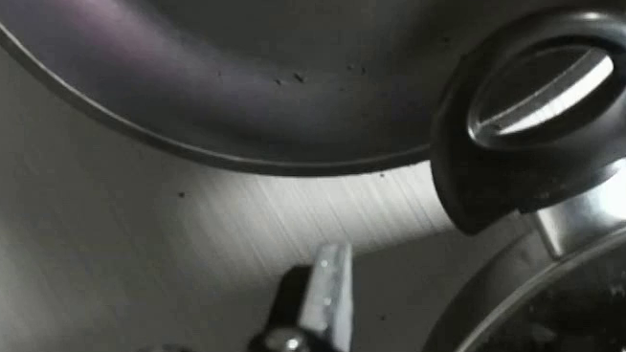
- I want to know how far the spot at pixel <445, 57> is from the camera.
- 31 centimeters
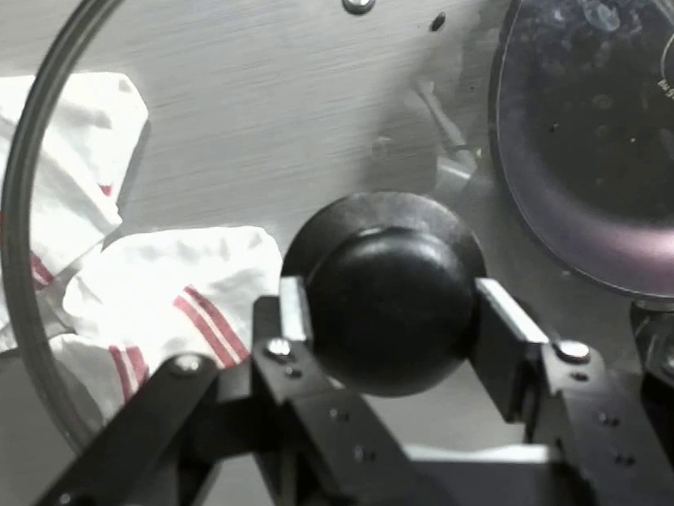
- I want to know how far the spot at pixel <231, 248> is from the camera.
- 45 centimeters
